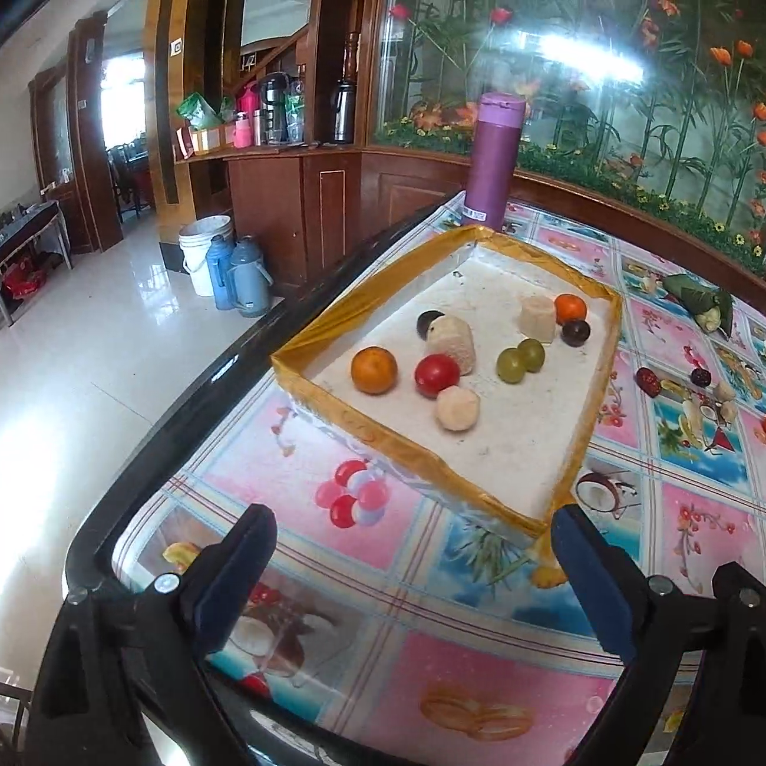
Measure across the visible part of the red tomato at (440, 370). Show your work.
True size ~ 3.2 cm
Opposite edges: (414, 385), (456, 362)
Size in pixels = sqrt((456 - 414)**2 + (385 - 362)**2) = 48 px
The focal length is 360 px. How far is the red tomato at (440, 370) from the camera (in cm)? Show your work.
Depth = focal length * true size / size in pixels = 360 * 3.2 / 48 = 24.0 cm
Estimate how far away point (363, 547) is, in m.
0.175
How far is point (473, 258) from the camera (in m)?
0.392
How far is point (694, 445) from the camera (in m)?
0.247
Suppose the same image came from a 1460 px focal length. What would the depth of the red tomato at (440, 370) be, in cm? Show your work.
Depth = focal length * true size / size in pixels = 1460 * 3.2 / 48 = 97.3 cm
